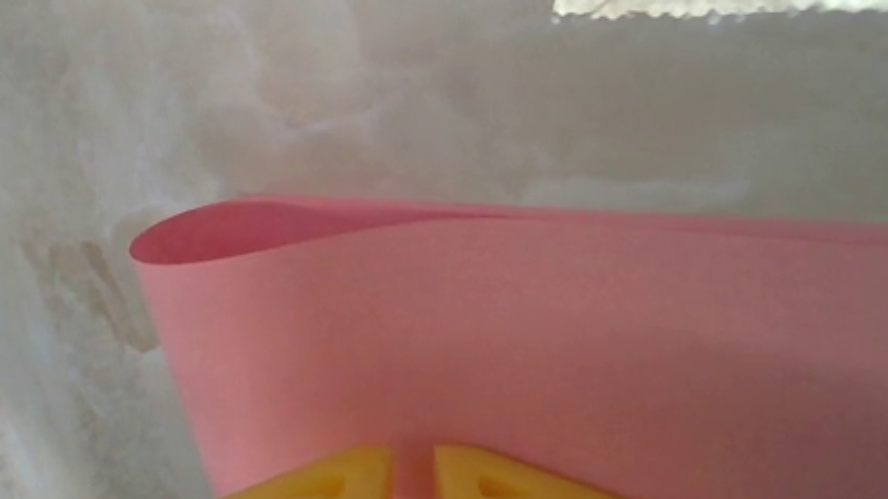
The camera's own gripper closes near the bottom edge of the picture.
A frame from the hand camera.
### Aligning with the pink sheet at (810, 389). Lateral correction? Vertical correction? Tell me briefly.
Just 1.2 in to the right and 1.2 in up.

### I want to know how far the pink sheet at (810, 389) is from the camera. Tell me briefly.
Depth: 2.4 in.

